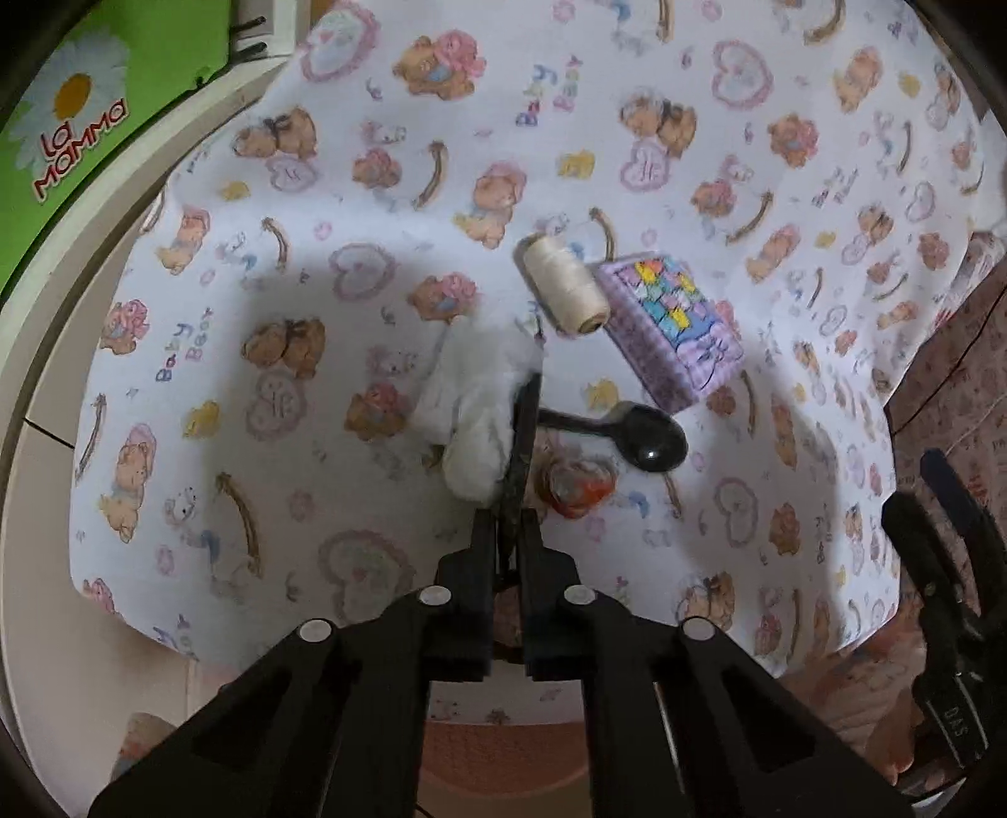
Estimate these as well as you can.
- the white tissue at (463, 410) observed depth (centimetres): 13.0
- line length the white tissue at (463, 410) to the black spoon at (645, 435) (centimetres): 7.9
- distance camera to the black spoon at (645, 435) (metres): 0.156
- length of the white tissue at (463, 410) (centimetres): 6.0
